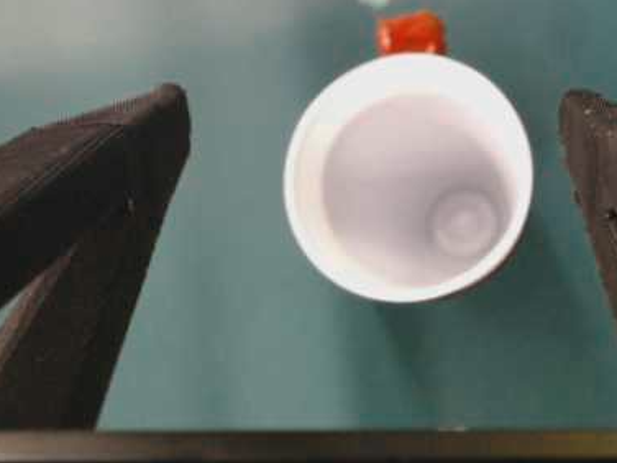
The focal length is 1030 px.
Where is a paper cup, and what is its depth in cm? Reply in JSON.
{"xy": [411, 176], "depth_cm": 37.6}
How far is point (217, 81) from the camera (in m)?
0.418
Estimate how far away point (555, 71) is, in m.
0.410
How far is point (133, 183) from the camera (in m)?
0.105
